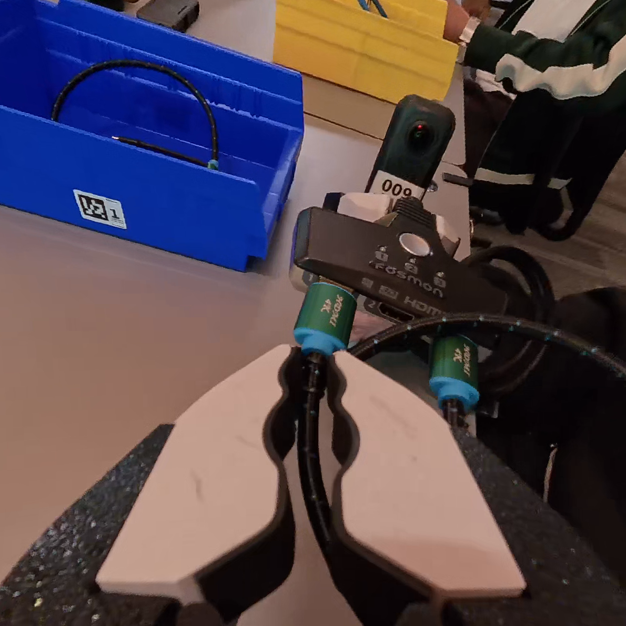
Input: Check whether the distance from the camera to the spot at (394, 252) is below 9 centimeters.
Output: No
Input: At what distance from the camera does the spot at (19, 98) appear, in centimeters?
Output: Approximately 48 centimeters.
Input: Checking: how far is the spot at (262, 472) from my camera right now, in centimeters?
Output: The spot at (262, 472) sits about 8 centimeters away.
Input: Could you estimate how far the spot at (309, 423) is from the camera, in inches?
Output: Roughly 5 inches.
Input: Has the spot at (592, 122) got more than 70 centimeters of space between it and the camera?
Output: Yes
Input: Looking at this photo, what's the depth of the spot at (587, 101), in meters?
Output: Around 0.90 meters.
